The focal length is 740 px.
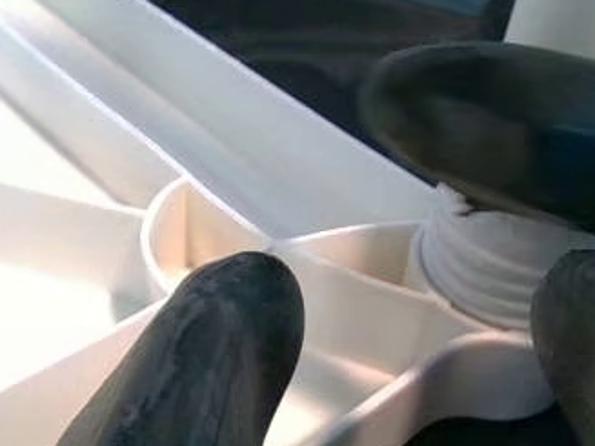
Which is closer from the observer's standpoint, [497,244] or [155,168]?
[497,244]

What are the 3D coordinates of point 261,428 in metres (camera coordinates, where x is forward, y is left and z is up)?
(0.083, 0.004, -0.023)

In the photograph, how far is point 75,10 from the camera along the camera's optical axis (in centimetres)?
27.5

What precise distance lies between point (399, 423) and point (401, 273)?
0.116 ft

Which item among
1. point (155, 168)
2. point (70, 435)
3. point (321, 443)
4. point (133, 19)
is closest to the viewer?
point (70, 435)

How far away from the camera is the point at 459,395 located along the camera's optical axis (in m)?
0.15

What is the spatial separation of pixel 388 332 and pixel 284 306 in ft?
0.20

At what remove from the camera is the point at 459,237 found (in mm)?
142

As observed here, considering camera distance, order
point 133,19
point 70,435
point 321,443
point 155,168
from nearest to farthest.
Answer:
point 70,435 < point 321,443 < point 155,168 < point 133,19

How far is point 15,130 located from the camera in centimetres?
22.3

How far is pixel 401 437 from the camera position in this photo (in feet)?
0.46

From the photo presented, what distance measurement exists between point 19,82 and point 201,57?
5.5 centimetres

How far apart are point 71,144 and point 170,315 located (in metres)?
0.15

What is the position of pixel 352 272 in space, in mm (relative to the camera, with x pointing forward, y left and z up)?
(149, -11, -10)

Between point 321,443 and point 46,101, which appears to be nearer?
point 321,443

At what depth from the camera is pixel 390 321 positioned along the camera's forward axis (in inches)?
5.85

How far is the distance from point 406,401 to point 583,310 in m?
0.06

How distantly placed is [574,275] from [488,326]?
0.05m

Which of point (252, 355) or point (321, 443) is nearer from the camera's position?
point (252, 355)

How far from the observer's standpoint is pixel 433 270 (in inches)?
5.85

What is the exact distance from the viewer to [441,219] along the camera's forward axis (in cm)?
14.7

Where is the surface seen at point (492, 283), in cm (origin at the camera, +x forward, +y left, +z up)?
(13.9, -3.7, -1.1)

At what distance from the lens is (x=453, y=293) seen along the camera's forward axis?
0.472 feet
